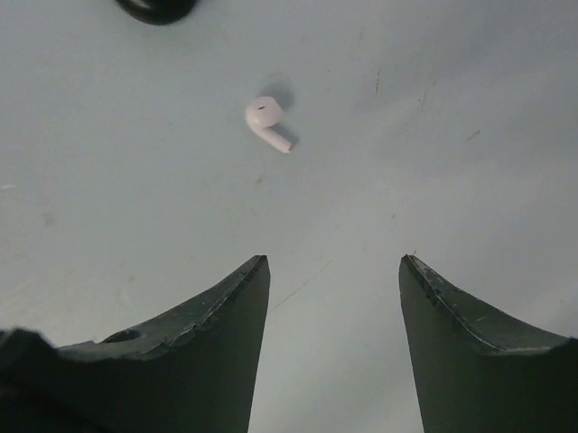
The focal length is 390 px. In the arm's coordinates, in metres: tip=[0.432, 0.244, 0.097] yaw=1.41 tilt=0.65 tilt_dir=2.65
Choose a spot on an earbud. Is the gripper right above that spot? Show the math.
Earbud: at (264, 113)
Going straight down, the gripper lands at: (303, 212)
Gap right in the picture: about -0.019 m
Gap up in the picture: about 0.055 m
Picture right, in the arm's axes = (cos(yaw), sin(yaw)) = (cos(1.41), sin(1.41)) = (0.160, 0.987)
Picture up, in the arm's axes = (-sin(yaw), cos(yaw)) = (-0.987, 0.160)
Move = gap right * picture right + gap up * picture up = -0.019 * (0.160, 0.987) + 0.055 * (-0.987, 0.160) = (-0.057, -0.010) m
Goal = tip + move = (0.432, 0.244) + (-0.057, -0.010) = (0.375, 0.234) m
Length of the move = sqrt((-0.057)^2 + (-0.010)^2) = 0.058 m
Lined up (within 0.02 m)? 0.058 >= 0.02, so no
